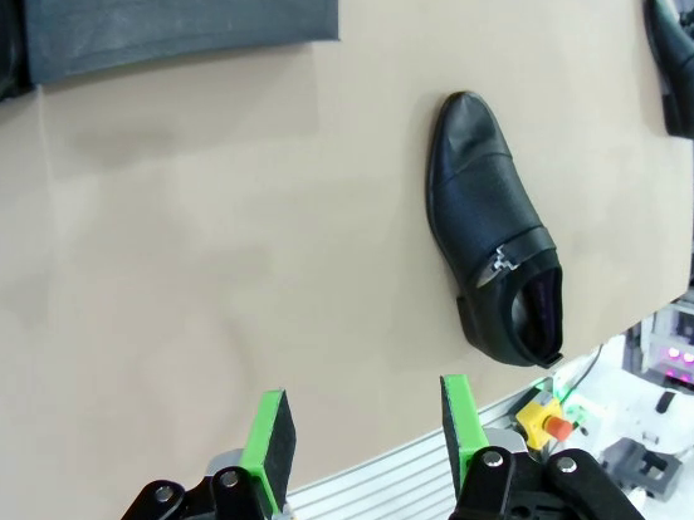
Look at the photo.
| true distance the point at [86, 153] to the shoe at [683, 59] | 79.8 centimetres |
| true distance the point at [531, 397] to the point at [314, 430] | 49.2 centimetres |
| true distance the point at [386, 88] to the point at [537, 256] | 20.4 centimetres |
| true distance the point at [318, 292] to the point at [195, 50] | 22.5 centimetres |
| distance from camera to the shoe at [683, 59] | 53.2 centimetres |
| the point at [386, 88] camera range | 39.5 centimetres |
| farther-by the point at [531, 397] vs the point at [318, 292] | 34.5 centimetres |
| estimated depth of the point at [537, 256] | 38.4 centimetres |
